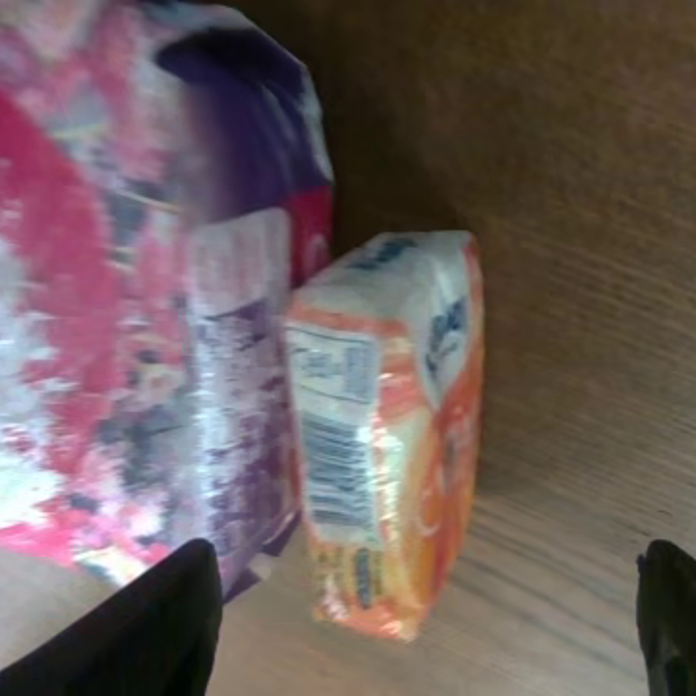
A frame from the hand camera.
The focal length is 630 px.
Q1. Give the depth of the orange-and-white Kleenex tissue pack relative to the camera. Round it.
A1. 10 centimeters

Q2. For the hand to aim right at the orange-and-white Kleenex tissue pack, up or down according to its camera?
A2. Up

